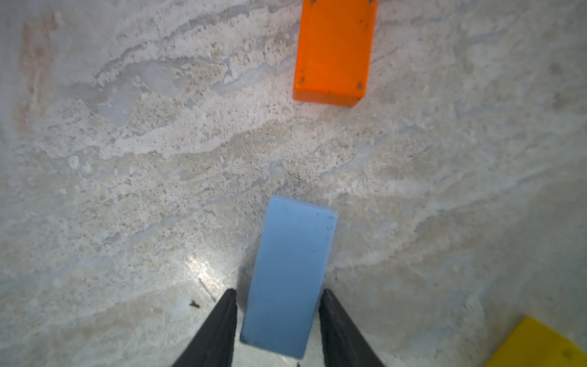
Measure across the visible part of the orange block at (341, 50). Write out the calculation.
True size ≈ 2.8 cm
Edges: (298, 45), (370, 54)
Apparent size = sqrt((370 - 298)^2 + (54 - 45)^2) = 73 px
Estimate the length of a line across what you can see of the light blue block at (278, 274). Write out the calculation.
True size ≈ 2.8 cm
Edges: (254, 269), (321, 284)
Apparent size = sqrt((321 - 254)^2 + (284 - 269)^2) = 69 px
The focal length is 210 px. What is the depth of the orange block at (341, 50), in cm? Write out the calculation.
Depth = focal length * true size / apparent size = 210 * 2.8 / 73 = 8.1 cm
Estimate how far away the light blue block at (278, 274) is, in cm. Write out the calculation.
Depth = focal length * true size / apparent size = 210 * 2.8 / 69 = 8.5 cm
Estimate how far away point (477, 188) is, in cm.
9.5
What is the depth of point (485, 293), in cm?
9.6
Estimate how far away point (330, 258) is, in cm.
9.9
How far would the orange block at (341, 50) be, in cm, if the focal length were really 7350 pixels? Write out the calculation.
Depth = focal length * true size / apparent size = 7350 * 2.8 / 73 = 281.9 cm
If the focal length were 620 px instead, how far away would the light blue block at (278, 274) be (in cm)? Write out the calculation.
Depth = focal length * true size / apparent size = 620 * 2.8 / 69 = 25.2 cm
